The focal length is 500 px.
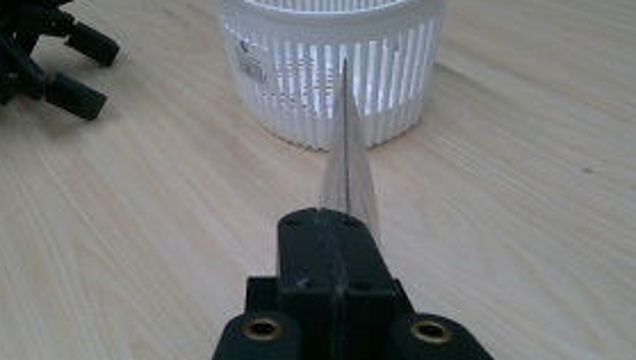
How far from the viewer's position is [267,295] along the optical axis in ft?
0.296

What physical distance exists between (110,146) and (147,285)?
13.7 cm

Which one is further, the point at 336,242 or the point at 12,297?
the point at 12,297

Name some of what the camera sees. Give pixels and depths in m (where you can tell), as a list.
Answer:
- tube (349, 174)
- basket (329, 35): 0.273 m

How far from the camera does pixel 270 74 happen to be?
1.005 feet

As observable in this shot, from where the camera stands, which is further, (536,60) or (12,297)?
(536,60)

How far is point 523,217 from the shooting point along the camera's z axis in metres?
0.293

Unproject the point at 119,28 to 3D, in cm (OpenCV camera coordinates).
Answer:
(-20.2, -15.4, 49.5)

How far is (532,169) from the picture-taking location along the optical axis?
322 mm

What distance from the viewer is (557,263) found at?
0.270 m

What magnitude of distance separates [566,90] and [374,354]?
0.357 m

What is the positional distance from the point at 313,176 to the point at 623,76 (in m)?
0.245

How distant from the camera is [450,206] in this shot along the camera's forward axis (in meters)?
0.301

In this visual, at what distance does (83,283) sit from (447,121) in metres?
0.260

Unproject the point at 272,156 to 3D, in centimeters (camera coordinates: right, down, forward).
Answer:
(-3.2, -1.6, 34.0)

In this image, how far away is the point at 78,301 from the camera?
0.257 meters

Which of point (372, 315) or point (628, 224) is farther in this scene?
point (628, 224)

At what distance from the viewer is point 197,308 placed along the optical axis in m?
0.253
